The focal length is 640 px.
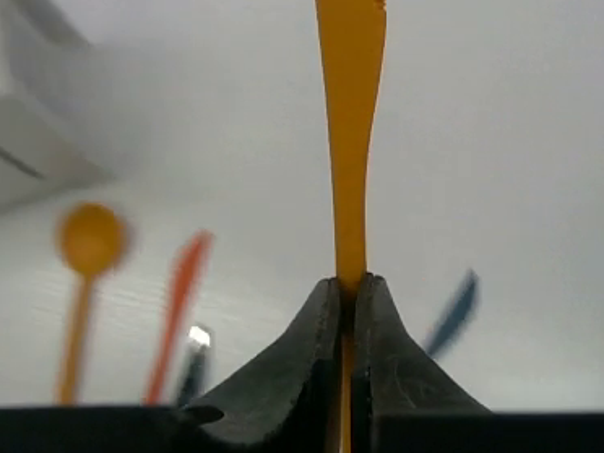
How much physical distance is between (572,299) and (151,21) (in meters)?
0.357

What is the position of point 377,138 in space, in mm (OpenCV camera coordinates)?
(52, -60, 434)

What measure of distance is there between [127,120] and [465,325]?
0.271 m

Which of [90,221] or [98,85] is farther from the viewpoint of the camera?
[98,85]

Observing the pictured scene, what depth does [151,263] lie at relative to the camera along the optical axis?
0.431m

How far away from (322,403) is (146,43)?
44.2 centimetres

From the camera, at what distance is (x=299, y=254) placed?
418 mm

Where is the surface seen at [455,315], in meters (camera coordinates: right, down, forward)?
(0.095, 0.055, 0.392)

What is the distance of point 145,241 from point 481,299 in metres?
0.221

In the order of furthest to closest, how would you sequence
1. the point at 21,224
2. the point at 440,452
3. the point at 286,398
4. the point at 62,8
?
the point at 62,8
the point at 21,224
the point at 286,398
the point at 440,452

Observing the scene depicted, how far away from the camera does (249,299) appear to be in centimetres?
41.4

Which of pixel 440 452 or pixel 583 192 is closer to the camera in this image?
pixel 440 452

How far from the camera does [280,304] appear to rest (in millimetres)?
410

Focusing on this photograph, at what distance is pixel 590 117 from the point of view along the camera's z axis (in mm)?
417

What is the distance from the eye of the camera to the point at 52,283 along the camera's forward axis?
43.7cm

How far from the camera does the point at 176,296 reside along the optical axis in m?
0.422

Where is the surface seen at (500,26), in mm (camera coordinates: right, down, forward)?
(143, -144, 446)

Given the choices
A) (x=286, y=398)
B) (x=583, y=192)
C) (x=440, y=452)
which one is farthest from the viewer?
(x=583, y=192)

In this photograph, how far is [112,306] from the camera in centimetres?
42.6

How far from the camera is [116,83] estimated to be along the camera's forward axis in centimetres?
47.4

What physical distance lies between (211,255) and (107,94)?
145 mm

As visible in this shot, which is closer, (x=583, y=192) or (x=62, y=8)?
(x=583, y=192)

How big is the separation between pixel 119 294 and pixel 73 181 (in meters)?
0.077
